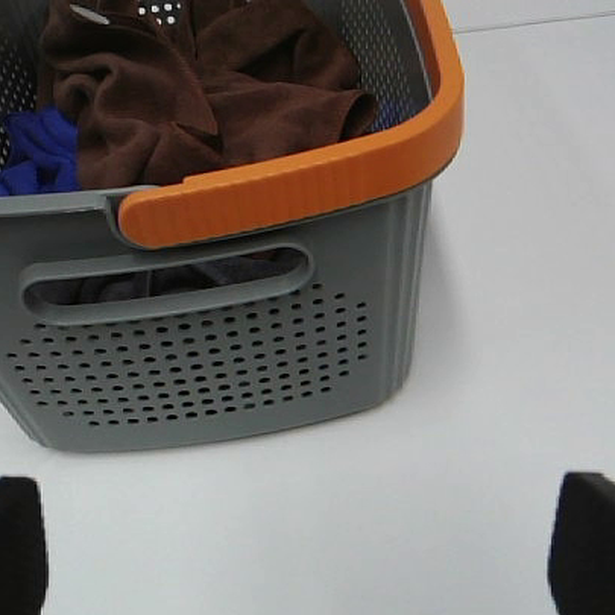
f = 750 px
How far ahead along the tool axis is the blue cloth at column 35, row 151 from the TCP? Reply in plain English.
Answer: The gripper's remaining advance to be level with the blue cloth at column 35, row 151 is 38.6 cm.
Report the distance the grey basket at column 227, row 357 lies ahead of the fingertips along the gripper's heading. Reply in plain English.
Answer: The fingertips would draw level with the grey basket at column 227, row 357 after a forward move of 23.3 cm.
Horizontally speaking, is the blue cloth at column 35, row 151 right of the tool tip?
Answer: no
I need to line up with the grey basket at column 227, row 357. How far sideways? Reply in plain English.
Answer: I need to move sideways to line up with the grey basket at column 227, row 357, and the move is 3.1 cm left.
